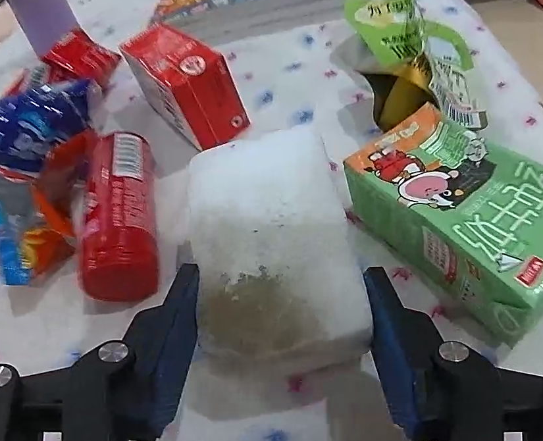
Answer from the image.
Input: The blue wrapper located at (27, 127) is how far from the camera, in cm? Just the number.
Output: 20.0
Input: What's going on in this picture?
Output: A black gripper is positioned around a pale, block-shaped item on a speckled white surface, with colourful cartons, wrappers and a cylinder around it.
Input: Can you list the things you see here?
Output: White block-shaped item, cartons, cylinder, shiny wrappers, black gripper
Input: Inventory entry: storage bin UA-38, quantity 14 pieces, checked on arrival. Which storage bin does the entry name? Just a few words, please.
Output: Bin UA-38
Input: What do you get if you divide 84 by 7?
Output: Dividing 84 by 7 gives 12.
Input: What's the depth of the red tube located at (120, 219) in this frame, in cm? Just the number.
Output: 16.1
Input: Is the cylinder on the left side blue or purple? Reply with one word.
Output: Red
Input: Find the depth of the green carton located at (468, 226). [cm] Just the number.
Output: 10.9
